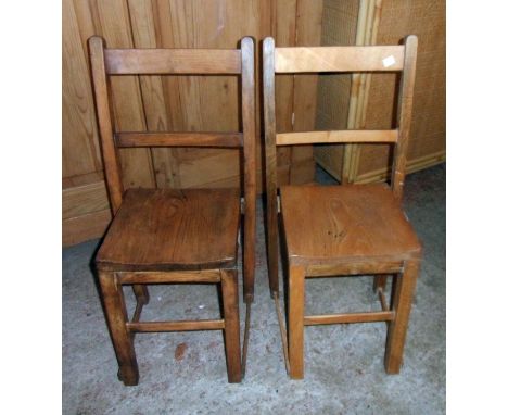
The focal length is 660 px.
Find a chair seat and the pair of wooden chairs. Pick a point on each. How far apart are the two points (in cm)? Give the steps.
Chair seat: at (173, 230), depth ≈ 141.4 cm
Pair of wooden chairs: at (216, 212), depth ≈ 147.4 cm
Offset in the image plane ≈ 9.8 cm
Depth offset = 147.4 - 141.4 = 6.0 cm
Straight-line distance = sqrt(offset in the image plane^2 + depth offset^2) = sqrt(9.8^2 + 6.0^2) = 11.5 cm
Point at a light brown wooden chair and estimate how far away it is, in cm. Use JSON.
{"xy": [174, 212], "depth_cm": 147.5}
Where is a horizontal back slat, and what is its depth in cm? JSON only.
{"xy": [173, 61], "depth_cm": 142.4}
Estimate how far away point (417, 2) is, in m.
1.85
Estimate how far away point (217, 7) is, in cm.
172.2
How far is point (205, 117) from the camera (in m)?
1.90
